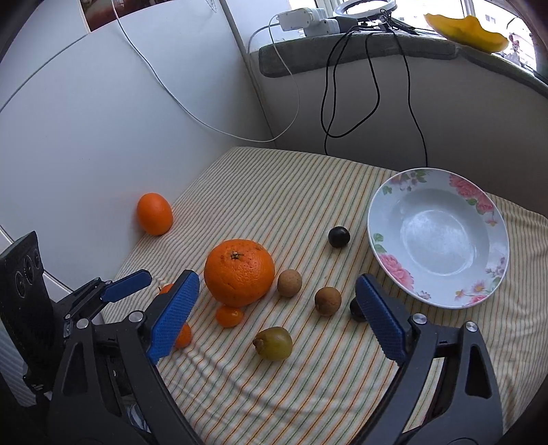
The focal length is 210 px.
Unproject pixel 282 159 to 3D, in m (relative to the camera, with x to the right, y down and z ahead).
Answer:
(0.012, -0.101, 0.365)

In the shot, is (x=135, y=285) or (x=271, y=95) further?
(x=271, y=95)

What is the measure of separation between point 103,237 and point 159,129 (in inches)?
8.79

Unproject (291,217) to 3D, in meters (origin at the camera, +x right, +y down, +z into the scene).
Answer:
(0.021, 0.002, 0.271)

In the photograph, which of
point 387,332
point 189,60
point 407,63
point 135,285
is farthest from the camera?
point 189,60

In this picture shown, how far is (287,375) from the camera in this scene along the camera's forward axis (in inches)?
5.80

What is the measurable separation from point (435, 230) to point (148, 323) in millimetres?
264

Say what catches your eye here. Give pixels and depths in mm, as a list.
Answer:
- striped cloth (290, 191): 302 mm

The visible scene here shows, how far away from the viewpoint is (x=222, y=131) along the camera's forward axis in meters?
0.441

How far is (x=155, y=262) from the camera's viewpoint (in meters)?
0.289

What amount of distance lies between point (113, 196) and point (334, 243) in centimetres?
35.6

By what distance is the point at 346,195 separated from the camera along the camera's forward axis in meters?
0.267

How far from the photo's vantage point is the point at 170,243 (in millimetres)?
304

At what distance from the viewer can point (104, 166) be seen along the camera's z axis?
0.258 meters

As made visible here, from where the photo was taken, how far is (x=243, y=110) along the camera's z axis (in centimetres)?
46.9

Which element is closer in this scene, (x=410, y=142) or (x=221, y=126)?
(x=410, y=142)

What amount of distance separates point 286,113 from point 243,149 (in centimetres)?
15.3

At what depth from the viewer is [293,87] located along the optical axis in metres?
0.405
